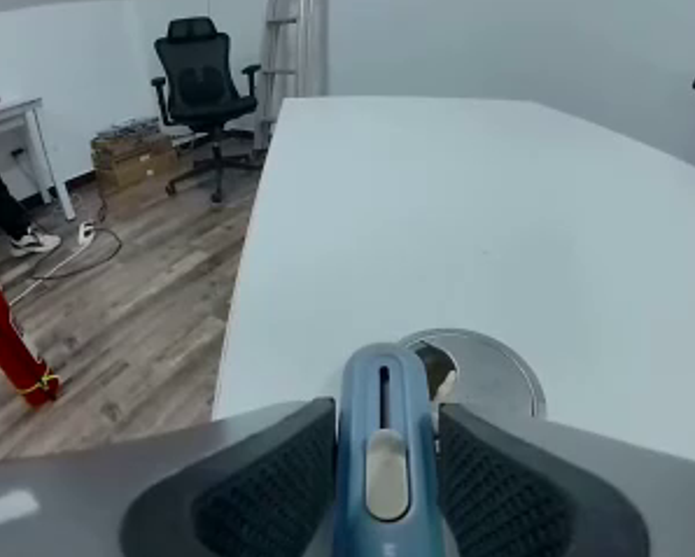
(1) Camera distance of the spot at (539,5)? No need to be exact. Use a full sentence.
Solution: The distance between the lens and the spot at (539,5) is 3.8 meters.
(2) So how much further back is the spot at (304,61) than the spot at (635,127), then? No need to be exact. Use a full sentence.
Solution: Subtracting the depth of the spot at (635,127) from that of the spot at (304,61) gives 1.5 meters.
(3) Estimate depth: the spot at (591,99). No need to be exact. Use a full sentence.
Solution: Relative to the camera, the spot at (591,99) sits at a depth of 4.2 meters.
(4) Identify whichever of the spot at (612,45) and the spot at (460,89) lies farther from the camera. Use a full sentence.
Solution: For the spot at (612,45) versus the spot at (460,89), the deeper object is the spot at (460,89).
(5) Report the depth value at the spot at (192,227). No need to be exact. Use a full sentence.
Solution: The z-distance from the camera to the spot at (192,227) is 4.2 meters.
